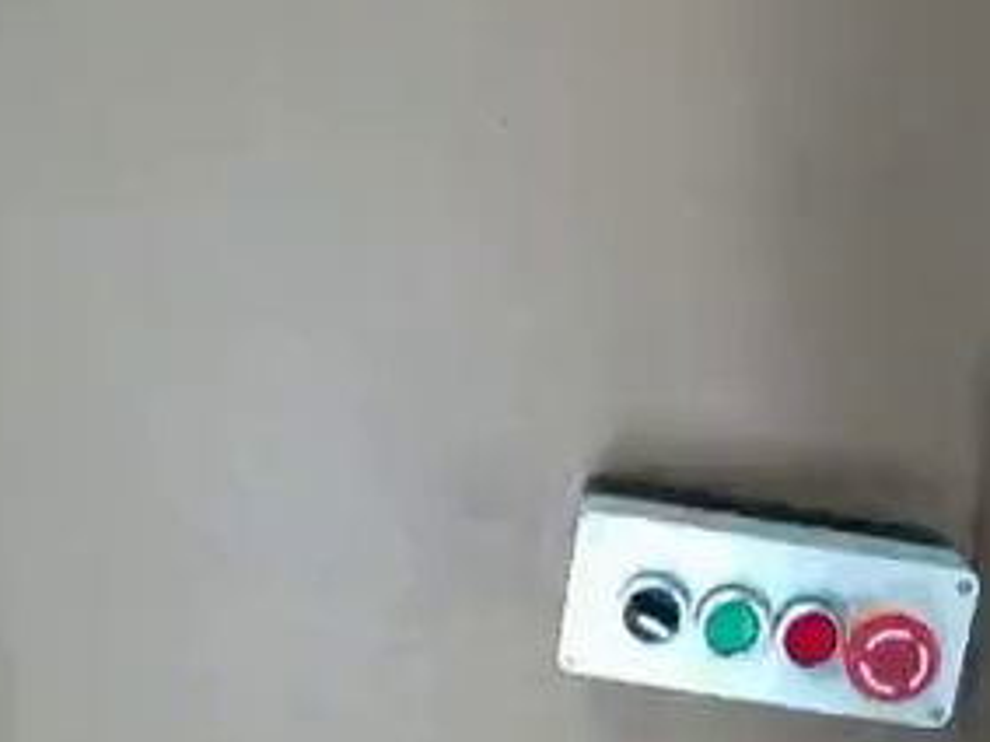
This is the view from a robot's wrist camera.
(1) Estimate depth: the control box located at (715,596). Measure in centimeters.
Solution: 56.2 centimeters.
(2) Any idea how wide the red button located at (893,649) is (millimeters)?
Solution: 38 millimeters.
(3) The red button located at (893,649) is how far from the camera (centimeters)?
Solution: 55.2 centimeters.
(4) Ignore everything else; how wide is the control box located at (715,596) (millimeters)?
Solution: 81 millimeters.
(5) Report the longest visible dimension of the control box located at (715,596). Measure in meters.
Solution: 0.169 meters.
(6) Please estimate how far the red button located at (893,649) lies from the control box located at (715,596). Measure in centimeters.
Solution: 7.5 centimeters.
